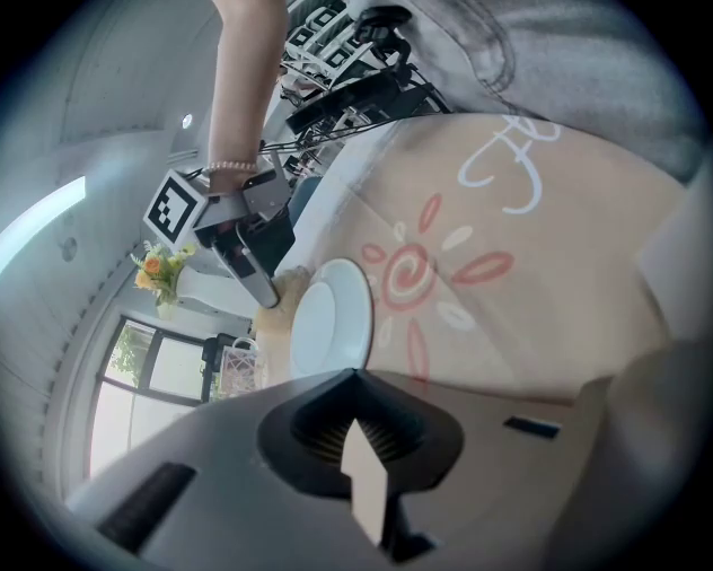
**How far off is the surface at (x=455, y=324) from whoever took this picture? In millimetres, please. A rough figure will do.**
About 71 mm

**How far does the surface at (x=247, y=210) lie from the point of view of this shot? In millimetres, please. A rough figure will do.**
About 147 mm

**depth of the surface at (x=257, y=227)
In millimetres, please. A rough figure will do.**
About 184 mm

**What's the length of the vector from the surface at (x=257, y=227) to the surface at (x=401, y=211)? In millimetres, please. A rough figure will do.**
About 167 mm

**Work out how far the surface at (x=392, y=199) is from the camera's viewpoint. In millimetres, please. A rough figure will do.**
About 137 mm

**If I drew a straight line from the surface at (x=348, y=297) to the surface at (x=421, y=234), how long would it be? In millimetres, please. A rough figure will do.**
About 74 mm

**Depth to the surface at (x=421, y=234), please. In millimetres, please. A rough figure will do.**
About 103 mm

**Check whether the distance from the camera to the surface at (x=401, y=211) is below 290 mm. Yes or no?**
Yes

